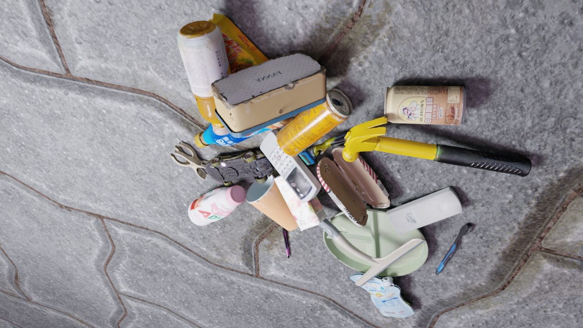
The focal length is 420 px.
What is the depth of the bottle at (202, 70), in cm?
67.5
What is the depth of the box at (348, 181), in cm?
79.2
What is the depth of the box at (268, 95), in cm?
64.3
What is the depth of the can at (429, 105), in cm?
64.5
